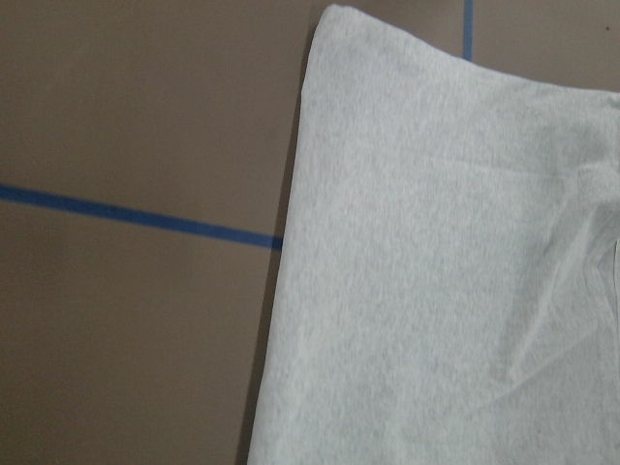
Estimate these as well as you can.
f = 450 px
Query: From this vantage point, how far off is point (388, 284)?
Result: about 13.6 inches
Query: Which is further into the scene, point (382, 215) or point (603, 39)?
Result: point (603, 39)
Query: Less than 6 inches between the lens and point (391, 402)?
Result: nope
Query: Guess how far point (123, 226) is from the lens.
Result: about 11.6 inches
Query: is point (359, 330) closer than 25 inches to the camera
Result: yep
